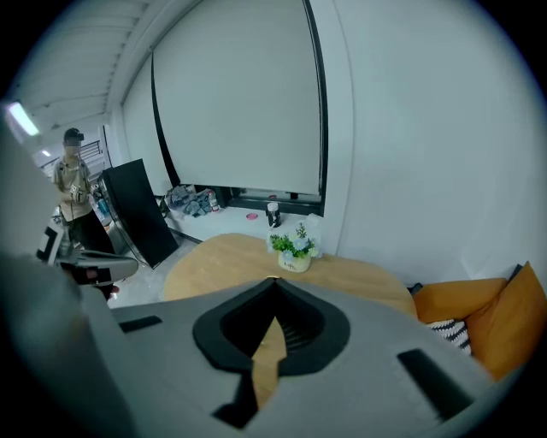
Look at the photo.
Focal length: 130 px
* **distance camera to the spot at pixel column 179, row 146:** 108 cm
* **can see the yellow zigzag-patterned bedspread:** N
* **the spot at pixel column 328, row 213 distance from viewpoint:** 57 cm
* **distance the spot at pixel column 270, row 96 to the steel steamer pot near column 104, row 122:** not in this picture
* **more remote of the spot at pixel column 194, row 204 and the flower pot:** the spot at pixel column 194, row 204
